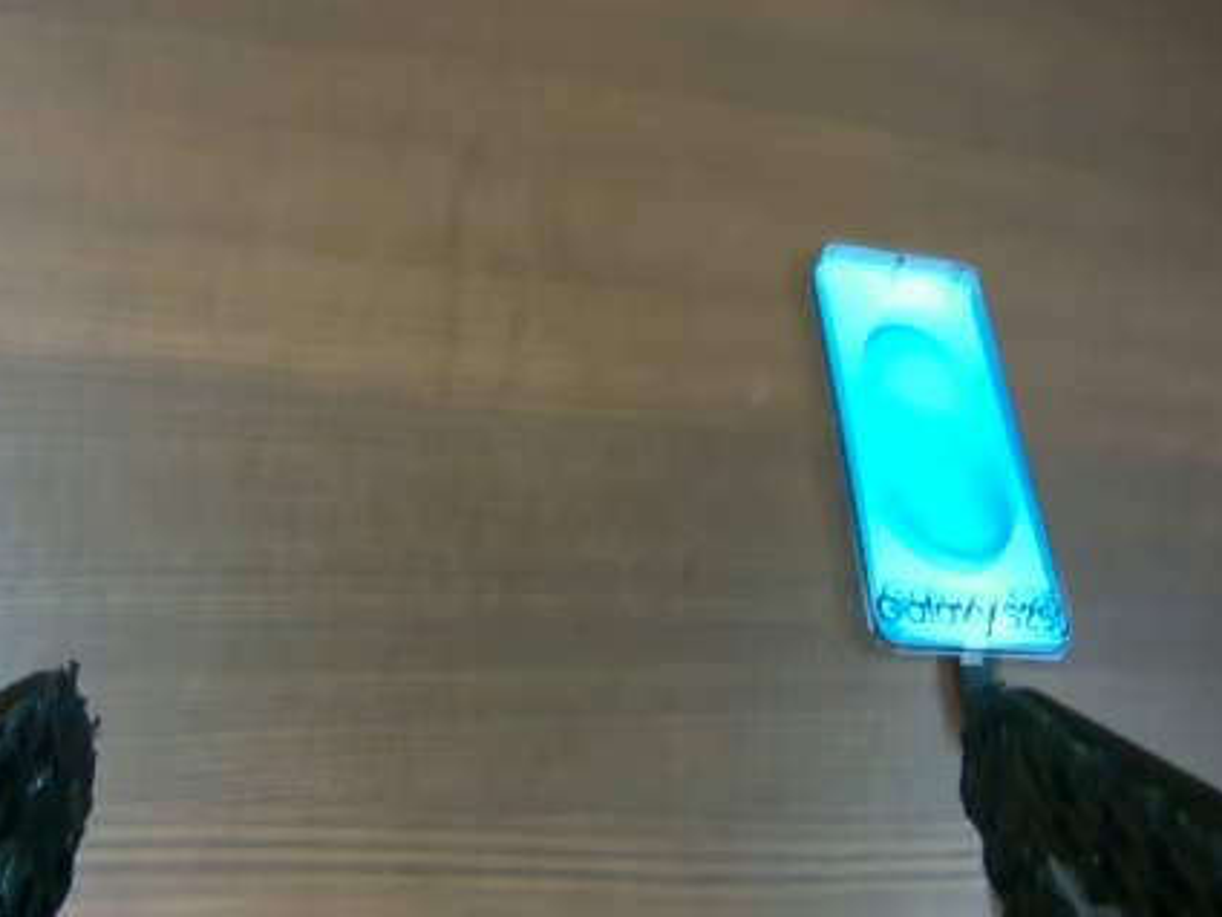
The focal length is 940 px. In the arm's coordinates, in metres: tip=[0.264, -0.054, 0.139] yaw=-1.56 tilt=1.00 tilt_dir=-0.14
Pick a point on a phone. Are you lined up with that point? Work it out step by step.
Phone: at (964, 589)
Going straight down, the gripper lands at: (385, 853)
Gap right in the picture ≈ 0.173 m
Gap up in the picture ≈ 0.080 m
Picture right, in the arm's axes = (cos(yaw), sin(yaw)) = (cos(-1.56), sin(-1.56)) = (0.011, -1.000)
Picture up, in the arm's axes = (-sin(yaw), cos(yaw)) = (1.000, 0.011)
Move = gap right × picture right + gap up × picture up = 0.173 × (0.011, -1.000) + 0.080 × (1.000, 0.011) = (0.082, -0.172) m
New position = tip + move = (0.264, -0.054) + (0.082, -0.172) = (0.346, -0.226) m
Length of the move = √(0.082² + (-0.172)²) = 0.191 m
Lined up (within 0.02 m)? 0.191 ≥ 0.02, so no
